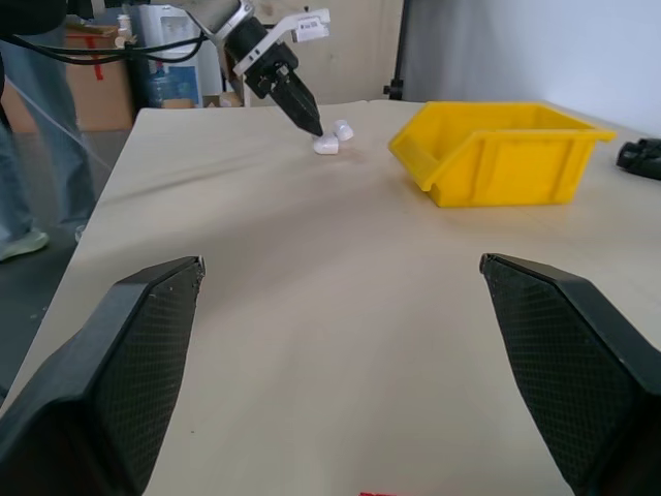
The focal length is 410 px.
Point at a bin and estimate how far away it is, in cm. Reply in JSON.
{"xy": [469, 154], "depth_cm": 36.0}
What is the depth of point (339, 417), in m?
0.196
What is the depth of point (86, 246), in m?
0.325
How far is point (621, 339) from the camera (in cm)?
6.2
